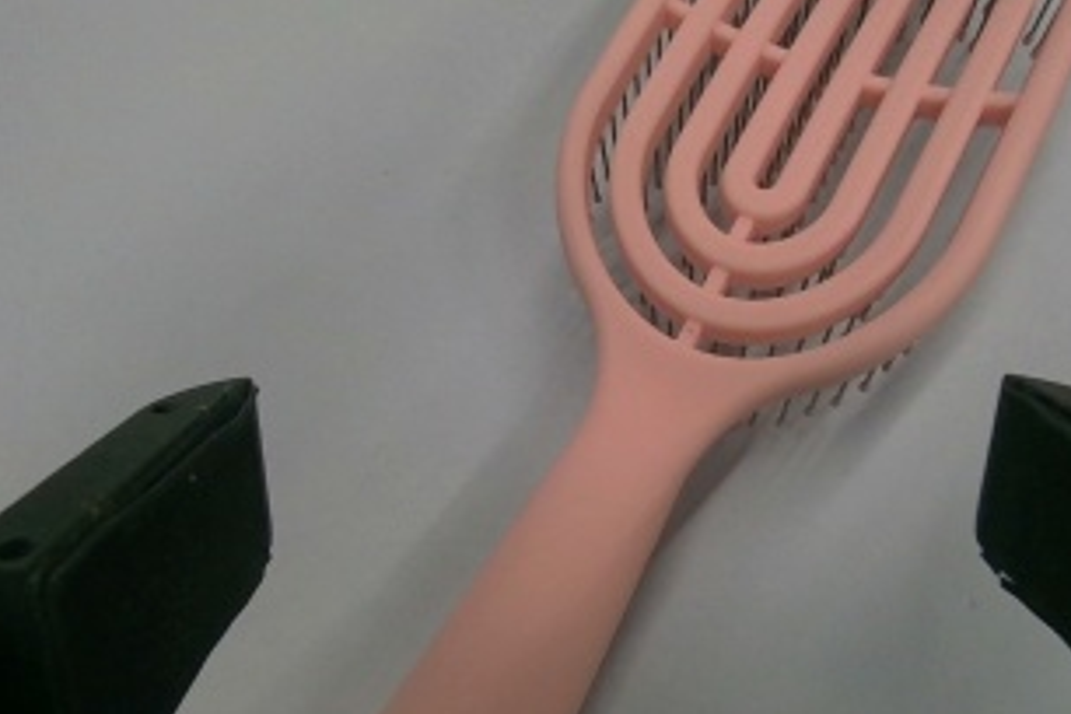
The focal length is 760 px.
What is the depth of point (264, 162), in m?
0.18
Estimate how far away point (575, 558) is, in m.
0.11
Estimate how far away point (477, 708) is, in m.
0.11
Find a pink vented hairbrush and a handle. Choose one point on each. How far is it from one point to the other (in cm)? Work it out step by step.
Pink vented hairbrush: pixel (817, 99), depth ≈ 13.9 cm
Handle: pixel (484, 708), depth ≈ 10.7 cm
Offset in the image plane ≈ 11.3 cm
Depth offset = 13.9 - 10.7 = 3.2 cm
Distance = √(offset in the image plane² + depth offset²) = √(11.3² + 3.2²) = 11.7 cm
